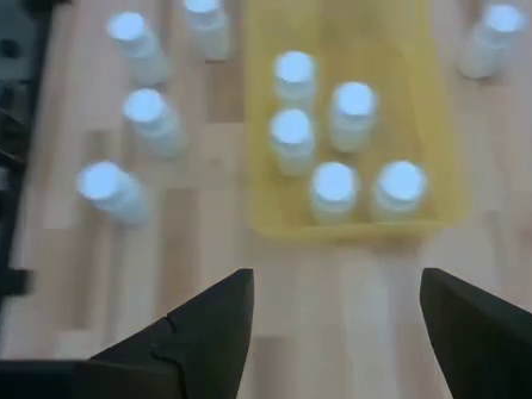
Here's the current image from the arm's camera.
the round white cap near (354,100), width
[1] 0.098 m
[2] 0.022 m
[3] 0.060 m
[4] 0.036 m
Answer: [4] 0.036 m
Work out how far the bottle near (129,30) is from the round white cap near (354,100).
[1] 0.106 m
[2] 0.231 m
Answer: [2] 0.231 m
